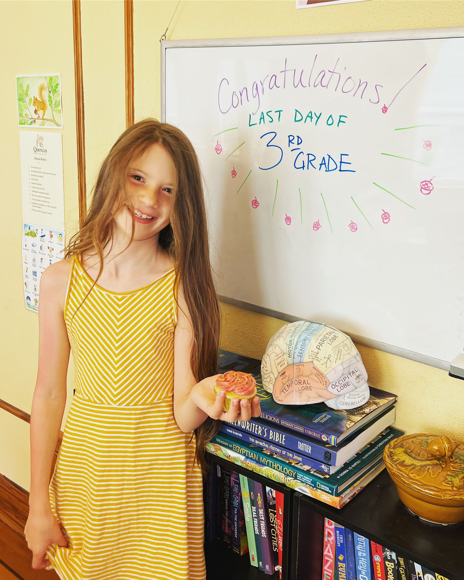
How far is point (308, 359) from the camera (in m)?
1.020
